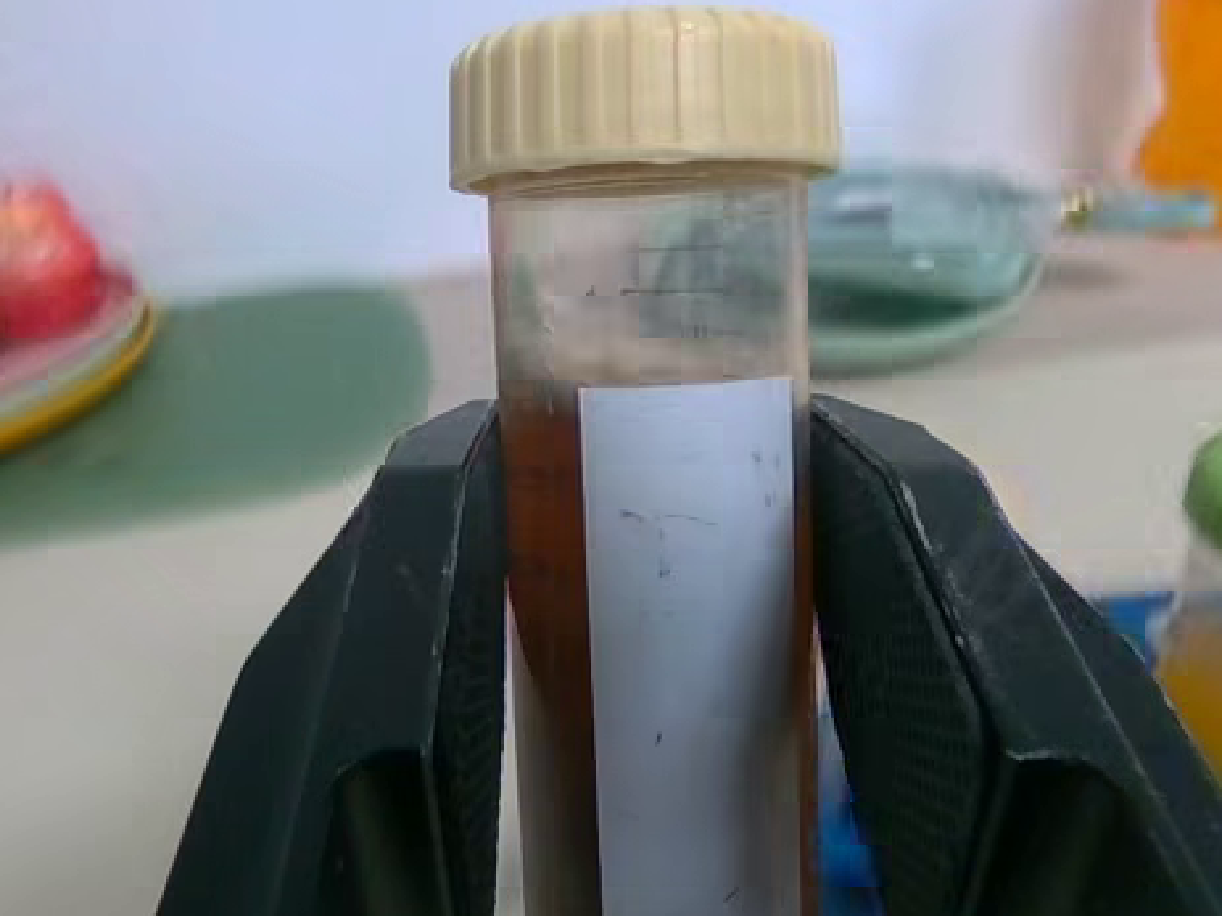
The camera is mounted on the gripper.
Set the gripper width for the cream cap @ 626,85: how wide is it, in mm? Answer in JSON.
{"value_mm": 11}
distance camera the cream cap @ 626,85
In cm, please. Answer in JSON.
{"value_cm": 7.9}
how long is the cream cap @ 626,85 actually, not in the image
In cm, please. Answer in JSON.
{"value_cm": 3.2}
